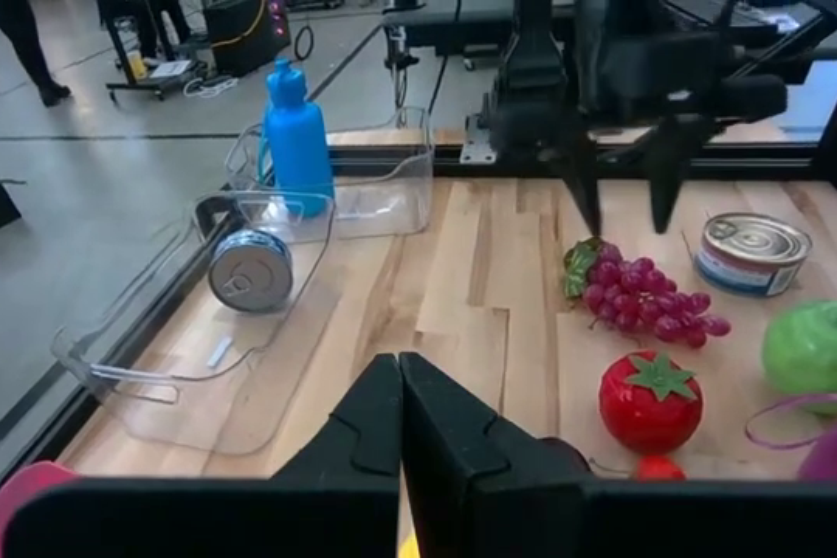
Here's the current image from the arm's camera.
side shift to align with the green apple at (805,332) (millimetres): right: 313
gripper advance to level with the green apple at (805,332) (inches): 9.0
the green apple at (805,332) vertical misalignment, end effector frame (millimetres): down: 99
